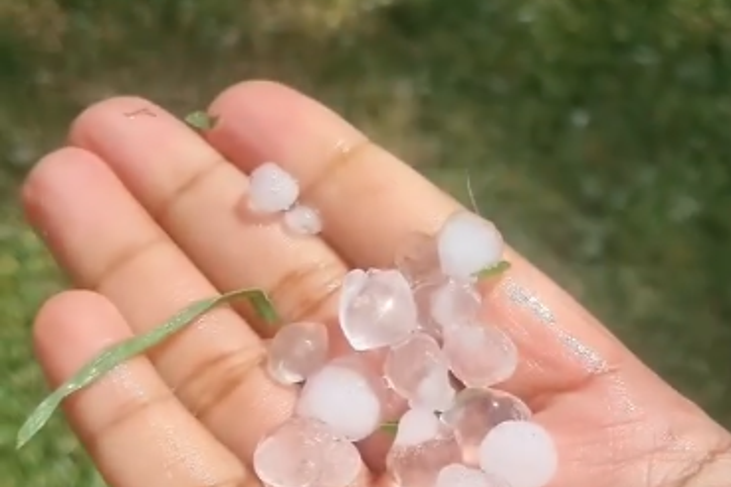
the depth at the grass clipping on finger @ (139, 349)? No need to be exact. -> 35 cm
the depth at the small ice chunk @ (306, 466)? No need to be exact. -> 33 cm
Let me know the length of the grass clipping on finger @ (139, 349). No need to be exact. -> 5 cm
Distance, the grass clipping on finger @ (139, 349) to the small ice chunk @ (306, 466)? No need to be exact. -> 4 cm
